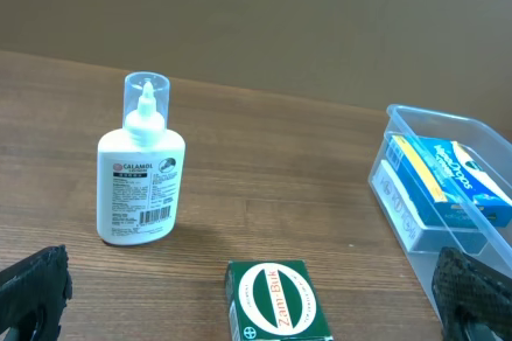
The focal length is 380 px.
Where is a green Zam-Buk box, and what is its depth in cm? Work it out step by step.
Location: (272, 299)
Endpoints: (228, 300), (317, 300)
Apparent size = 317 − 228 = 89 px
Real size ≈ 6.4 cm
Depth = focal length × real size / apparent size = 380 × 6.4 / 89 = 27.3 cm
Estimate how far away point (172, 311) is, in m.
0.268
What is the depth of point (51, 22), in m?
0.551
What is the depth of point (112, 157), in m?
0.260
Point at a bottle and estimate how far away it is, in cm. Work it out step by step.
Location: (140, 148)
Endpoints: (98, 158), (183, 158)
Apparent size = 183 − 98 = 85 px
Real size ≈ 6.0 cm
Depth = focal length × real size / apparent size = 380 × 6.0 / 85 = 26.8 cm
